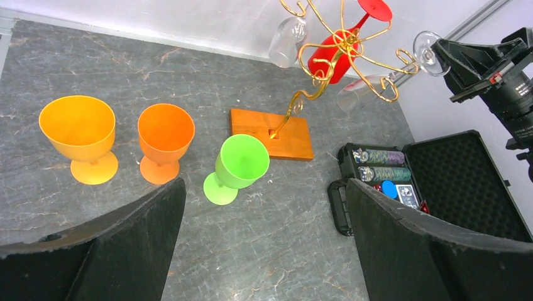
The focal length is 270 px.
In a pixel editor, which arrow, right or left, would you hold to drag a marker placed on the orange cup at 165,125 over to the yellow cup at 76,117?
left

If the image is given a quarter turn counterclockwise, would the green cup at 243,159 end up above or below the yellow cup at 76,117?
above

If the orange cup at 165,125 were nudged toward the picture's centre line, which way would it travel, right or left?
right

